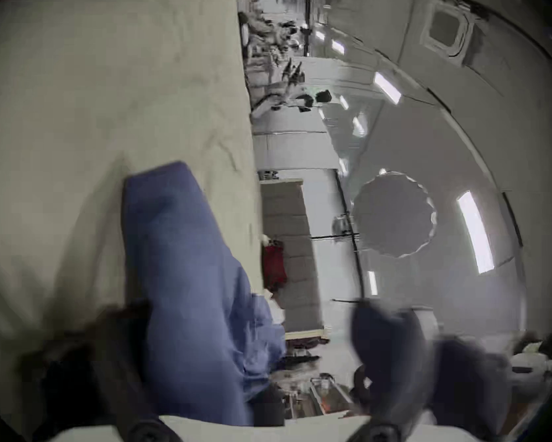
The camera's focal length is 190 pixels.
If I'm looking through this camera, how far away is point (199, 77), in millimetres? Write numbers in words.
One hundred fifty millimetres
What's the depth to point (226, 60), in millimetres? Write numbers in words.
Two hundred eighty-seven millimetres
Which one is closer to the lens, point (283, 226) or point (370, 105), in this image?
Point (283, 226)
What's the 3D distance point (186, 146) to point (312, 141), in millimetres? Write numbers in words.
Three thousand six hundred sixteen millimetres
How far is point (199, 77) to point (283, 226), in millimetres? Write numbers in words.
One thousand two hundred seven millimetres
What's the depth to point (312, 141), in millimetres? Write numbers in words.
Three thousand three hundred forty-nine millimetres
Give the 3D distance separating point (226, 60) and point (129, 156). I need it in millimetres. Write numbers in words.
Three hundred seventy-nine millimetres
